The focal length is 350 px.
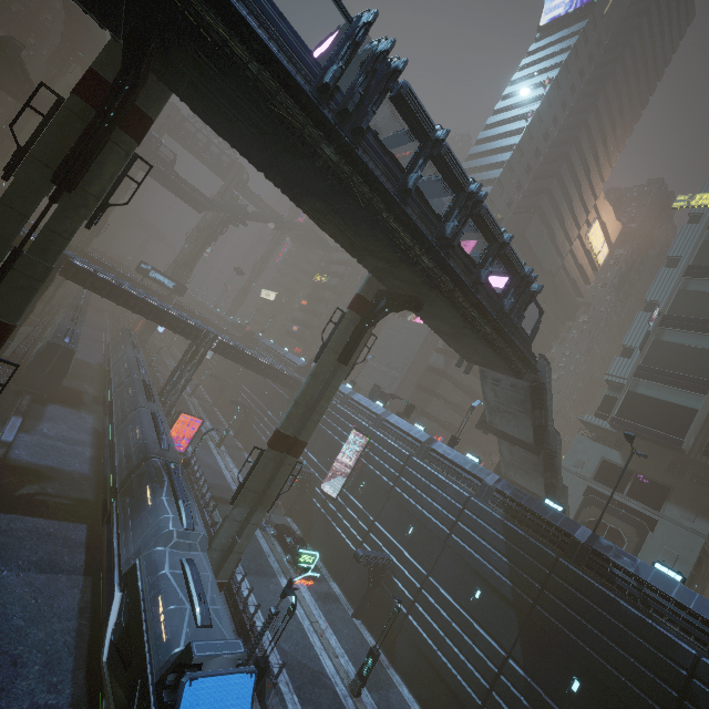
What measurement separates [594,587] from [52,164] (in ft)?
97.6

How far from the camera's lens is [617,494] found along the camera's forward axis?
3453cm

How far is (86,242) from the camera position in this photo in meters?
60.2

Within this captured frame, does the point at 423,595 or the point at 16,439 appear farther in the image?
the point at 16,439

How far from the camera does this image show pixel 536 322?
21.4 m

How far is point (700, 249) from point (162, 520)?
53.6 metres

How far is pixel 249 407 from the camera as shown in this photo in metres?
49.3

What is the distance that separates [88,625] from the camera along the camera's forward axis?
1620 centimetres

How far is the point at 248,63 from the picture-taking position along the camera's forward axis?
32.0 feet

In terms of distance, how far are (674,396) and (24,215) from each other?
4689 centimetres

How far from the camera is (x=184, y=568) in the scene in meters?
14.5

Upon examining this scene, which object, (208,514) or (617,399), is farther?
(617,399)

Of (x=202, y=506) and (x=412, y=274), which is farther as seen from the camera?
(x=202, y=506)

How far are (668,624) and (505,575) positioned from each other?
286 inches

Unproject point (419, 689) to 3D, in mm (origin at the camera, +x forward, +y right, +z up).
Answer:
(21547, 3939, -20369)

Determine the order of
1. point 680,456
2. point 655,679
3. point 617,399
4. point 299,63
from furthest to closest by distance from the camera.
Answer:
point 617,399
point 680,456
point 655,679
point 299,63

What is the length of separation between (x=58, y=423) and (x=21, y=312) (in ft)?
78.1

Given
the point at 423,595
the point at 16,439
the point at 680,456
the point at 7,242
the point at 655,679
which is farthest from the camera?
the point at 680,456

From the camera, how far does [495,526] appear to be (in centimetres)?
2256

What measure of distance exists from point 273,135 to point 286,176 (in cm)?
228

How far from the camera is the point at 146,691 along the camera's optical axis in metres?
11.0

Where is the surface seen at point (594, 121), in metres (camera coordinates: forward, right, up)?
(52.72, 35.67, 34.68)

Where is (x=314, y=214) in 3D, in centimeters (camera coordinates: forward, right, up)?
(1598, -182, 632)
